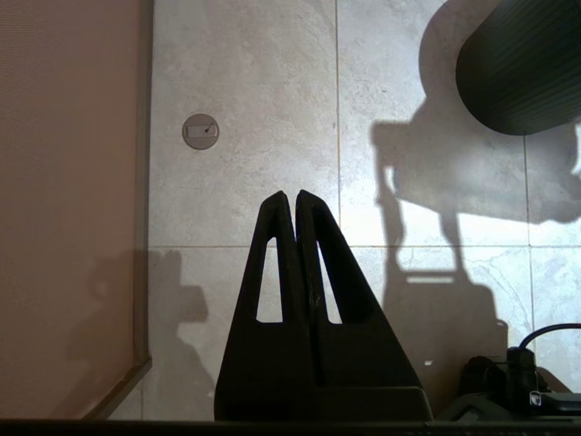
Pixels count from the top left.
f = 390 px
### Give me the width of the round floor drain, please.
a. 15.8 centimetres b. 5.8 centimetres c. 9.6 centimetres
b. 5.8 centimetres

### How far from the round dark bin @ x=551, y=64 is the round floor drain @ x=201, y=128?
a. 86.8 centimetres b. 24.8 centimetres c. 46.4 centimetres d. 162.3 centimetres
c. 46.4 centimetres

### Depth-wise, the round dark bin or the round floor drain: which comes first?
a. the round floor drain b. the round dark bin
b. the round dark bin

